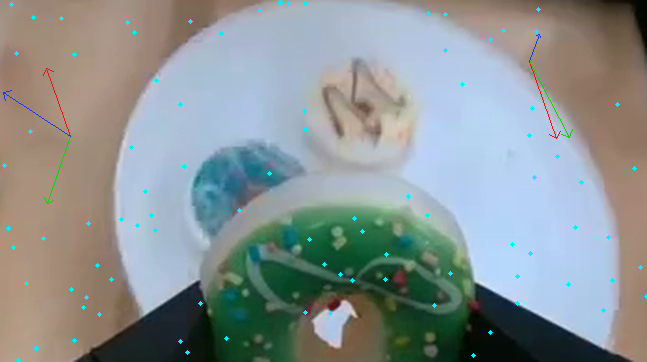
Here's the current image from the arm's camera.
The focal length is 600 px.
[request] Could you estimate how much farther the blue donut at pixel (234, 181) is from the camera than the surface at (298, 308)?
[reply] Approx. 0.139 m
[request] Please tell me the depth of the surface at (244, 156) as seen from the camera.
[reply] Approx. 0.236 m
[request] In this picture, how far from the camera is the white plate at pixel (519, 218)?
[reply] Approx. 0.262 m
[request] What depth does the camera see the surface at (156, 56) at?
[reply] Approx. 0.273 m
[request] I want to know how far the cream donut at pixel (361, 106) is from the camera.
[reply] Approx. 0.260 m
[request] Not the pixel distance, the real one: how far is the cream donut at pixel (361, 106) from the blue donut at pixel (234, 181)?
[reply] Approx. 0.067 m
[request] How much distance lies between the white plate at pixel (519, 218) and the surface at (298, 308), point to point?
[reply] Approx. 0.195 m
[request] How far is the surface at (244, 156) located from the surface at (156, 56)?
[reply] Approx. 0.075 m
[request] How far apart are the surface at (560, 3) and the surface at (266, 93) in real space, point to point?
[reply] Approx. 0.205 m
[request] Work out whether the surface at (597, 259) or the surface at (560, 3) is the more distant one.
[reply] The surface at (560, 3)
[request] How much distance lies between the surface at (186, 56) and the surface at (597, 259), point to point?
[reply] Approx. 0.189 m
